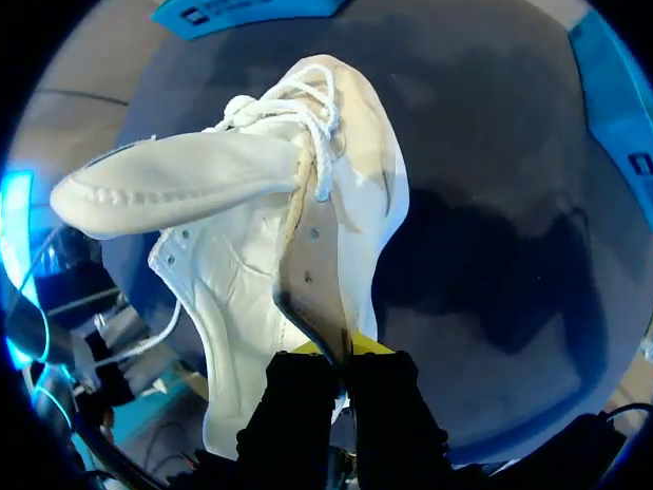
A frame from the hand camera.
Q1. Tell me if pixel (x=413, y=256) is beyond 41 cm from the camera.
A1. no

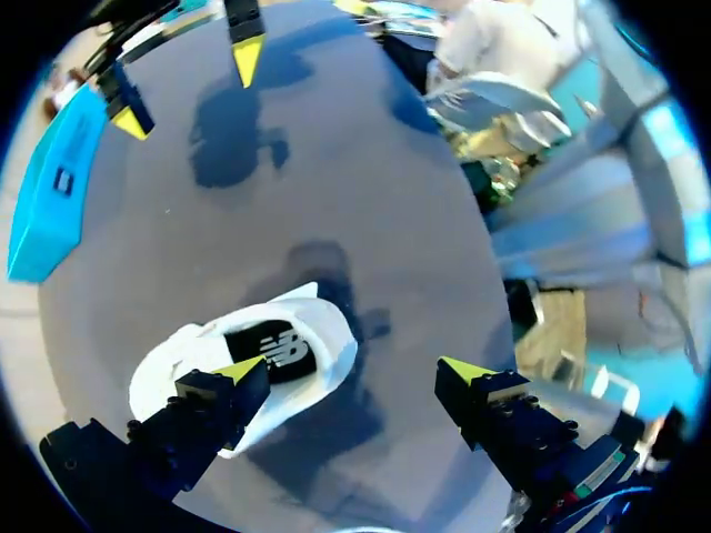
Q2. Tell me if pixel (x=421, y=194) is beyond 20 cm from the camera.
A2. yes

